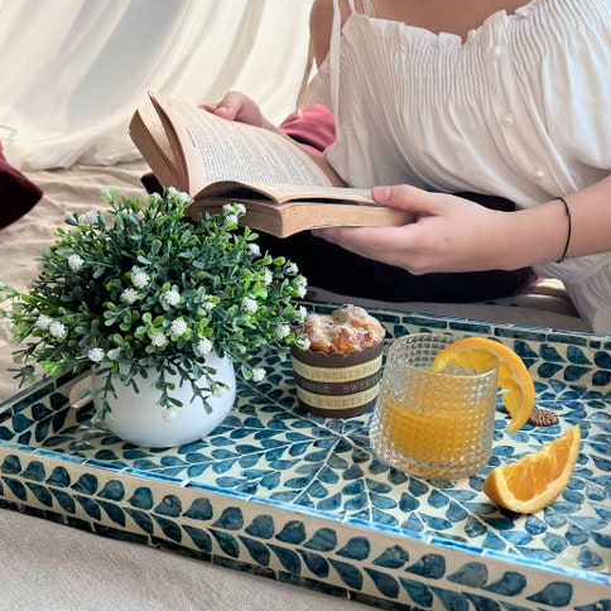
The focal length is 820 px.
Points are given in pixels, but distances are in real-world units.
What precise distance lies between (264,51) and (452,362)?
6.67ft

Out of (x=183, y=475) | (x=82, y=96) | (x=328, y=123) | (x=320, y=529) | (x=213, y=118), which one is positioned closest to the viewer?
(x=320, y=529)

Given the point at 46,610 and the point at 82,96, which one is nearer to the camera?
the point at 46,610

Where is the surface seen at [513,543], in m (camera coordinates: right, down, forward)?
(0.15, 0.17, 0.59)

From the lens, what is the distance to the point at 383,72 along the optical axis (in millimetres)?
1056

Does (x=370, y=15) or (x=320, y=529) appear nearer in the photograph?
(x=320, y=529)

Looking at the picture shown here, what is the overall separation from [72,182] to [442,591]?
159cm

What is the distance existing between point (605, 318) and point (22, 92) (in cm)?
190

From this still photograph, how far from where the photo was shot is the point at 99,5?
7.92ft

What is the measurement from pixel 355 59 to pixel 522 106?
260mm

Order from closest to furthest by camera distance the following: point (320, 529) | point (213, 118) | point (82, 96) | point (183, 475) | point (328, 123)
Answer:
point (320, 529)
point (183, 475)
point (213, 118)
point (328, 123)
point (82, 96)

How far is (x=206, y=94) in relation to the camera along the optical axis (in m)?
2.56

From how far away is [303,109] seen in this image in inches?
51.8

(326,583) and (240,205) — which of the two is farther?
(240,205)

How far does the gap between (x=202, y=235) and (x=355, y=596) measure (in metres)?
0.33

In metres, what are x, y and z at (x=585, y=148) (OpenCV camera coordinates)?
(0.32, -0.18, 0.93)

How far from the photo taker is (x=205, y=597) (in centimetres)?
61

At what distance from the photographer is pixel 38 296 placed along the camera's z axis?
706mm

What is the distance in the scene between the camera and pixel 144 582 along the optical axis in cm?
62

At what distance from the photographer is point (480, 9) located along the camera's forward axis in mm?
1010

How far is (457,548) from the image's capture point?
538 mm

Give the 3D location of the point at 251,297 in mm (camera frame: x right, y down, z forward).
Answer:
(-46, -7, 704)

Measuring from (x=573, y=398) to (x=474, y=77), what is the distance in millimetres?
400
